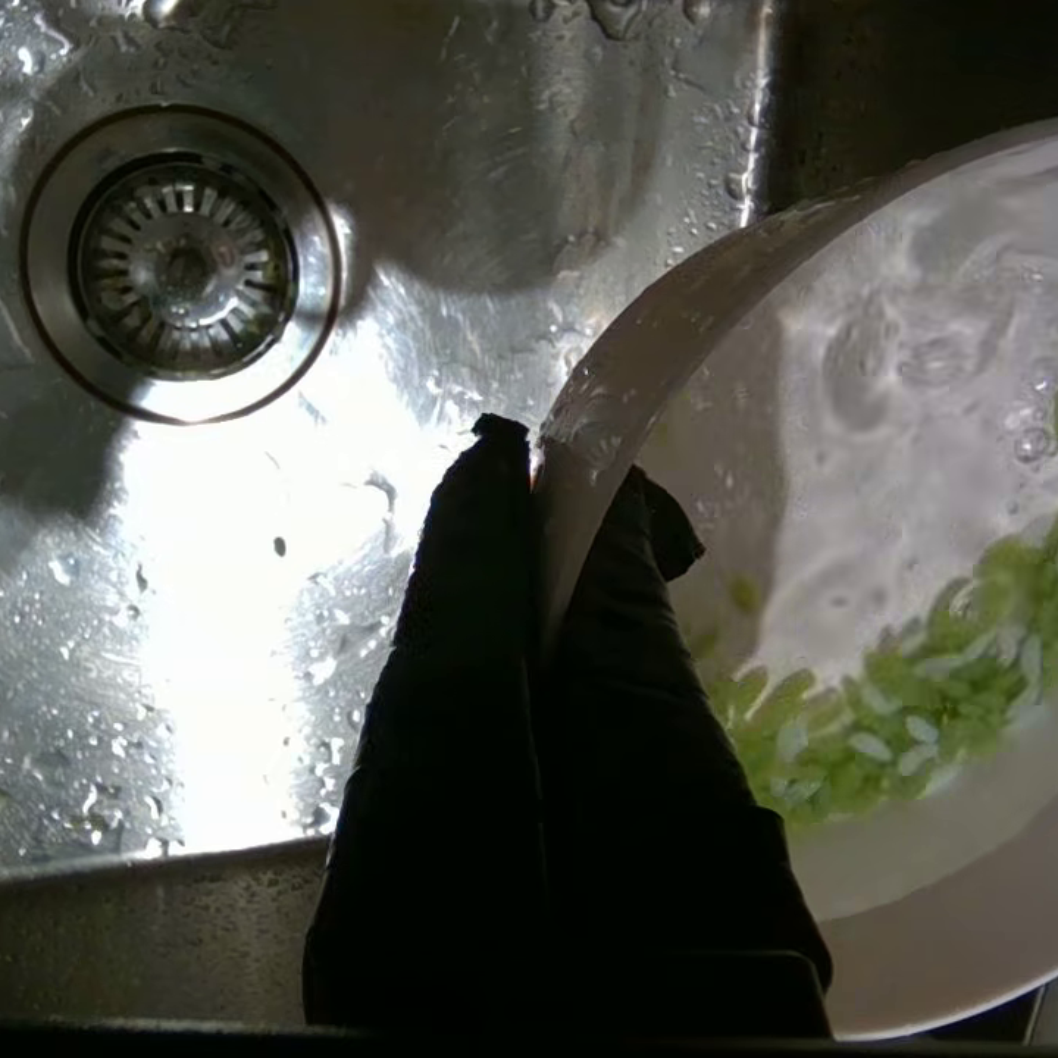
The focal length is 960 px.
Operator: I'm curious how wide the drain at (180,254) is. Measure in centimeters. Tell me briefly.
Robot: To grasp the drain at (180,254), the gripper must open about 11.5 cm.
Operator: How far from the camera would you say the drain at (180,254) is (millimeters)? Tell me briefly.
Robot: The depth of the drain at (180,254) is 361 mm.
